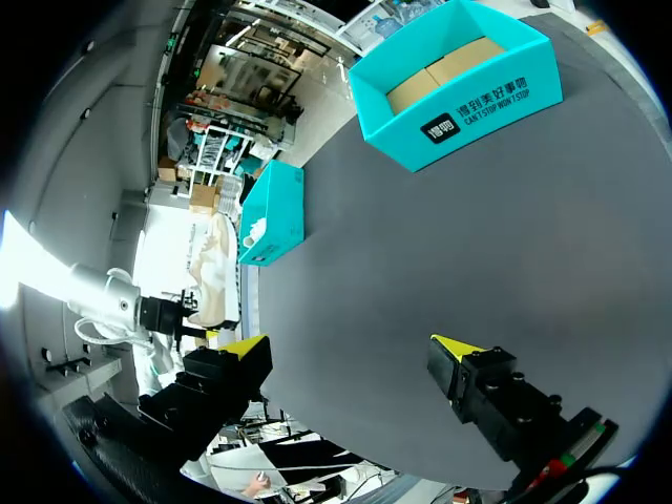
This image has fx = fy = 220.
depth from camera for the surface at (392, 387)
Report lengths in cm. It's roughly 38.9 centimeters from the lens.
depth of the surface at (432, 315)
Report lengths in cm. It's about 35.5 centimeters away.
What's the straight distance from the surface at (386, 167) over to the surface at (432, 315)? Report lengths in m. About 0.336 meters, straight-line.
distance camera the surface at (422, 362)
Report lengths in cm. I'd estimate 35.2 centimeters.
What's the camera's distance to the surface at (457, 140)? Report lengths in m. About 0.315 meters from the camera.
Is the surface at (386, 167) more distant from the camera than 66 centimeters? nope
